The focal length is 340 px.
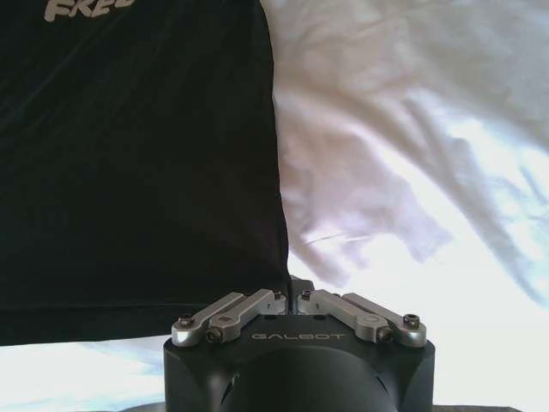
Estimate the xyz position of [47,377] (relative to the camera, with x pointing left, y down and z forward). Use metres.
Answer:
(0.218, 0.165, 0.326)

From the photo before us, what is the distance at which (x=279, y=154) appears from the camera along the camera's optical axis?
1.024 feet

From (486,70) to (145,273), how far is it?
34.0 centimetres

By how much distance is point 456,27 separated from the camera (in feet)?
1.00

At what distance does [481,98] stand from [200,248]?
0.27 meters

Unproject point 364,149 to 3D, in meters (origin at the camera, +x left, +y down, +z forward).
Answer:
(-0.081, -0.050, 0.288)

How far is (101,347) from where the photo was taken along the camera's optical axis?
12.29 inches

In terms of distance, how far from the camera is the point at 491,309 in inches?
9.72

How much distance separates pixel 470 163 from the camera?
263 millimetres

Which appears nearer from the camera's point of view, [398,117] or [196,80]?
[398,117]

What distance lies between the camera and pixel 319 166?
0.30 metres

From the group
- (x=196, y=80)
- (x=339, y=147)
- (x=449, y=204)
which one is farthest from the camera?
(x=196, y=80)

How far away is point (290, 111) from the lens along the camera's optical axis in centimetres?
32.4

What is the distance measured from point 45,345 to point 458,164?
15.97 inches

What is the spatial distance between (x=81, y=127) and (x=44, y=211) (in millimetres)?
99

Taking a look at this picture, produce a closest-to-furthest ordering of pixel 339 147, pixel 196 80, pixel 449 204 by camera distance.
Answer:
pixel 449 204 → pixel 339 147 → pixel 196 80

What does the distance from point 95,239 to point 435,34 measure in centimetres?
36.7

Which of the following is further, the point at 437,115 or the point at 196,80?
the point at 196,80

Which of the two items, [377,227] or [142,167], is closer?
[377,227]

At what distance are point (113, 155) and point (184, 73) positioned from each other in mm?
117

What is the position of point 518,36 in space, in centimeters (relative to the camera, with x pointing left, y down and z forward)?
(-21.5, -14.9, 28.9)

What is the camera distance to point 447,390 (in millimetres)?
263

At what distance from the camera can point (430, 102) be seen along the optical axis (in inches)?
11.24
